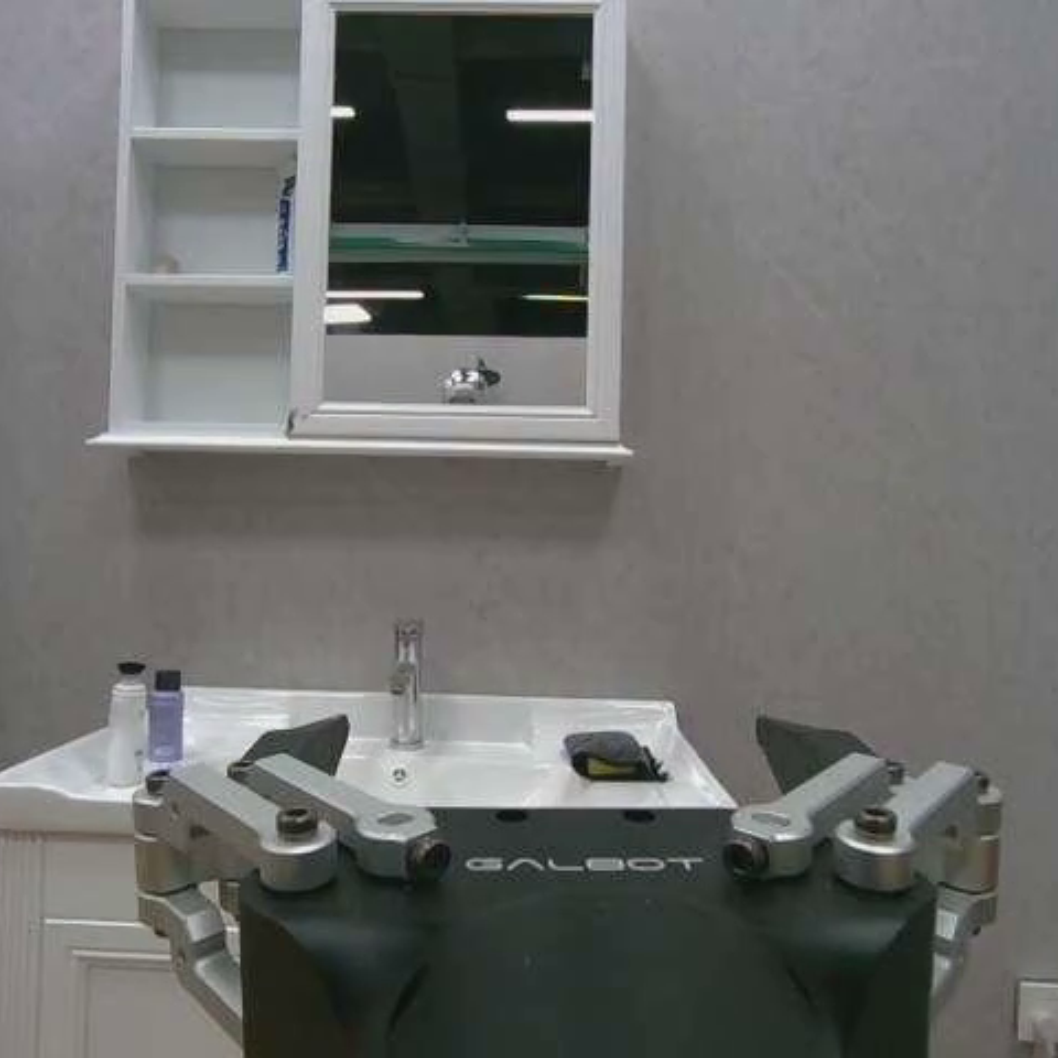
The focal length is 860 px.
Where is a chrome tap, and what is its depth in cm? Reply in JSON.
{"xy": [406, 737], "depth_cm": 124.7}
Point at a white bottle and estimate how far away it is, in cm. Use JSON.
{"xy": [128, 695], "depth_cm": 100.1}
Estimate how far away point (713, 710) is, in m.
1.311
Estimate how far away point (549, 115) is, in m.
1.234
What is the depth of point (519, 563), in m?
1.321
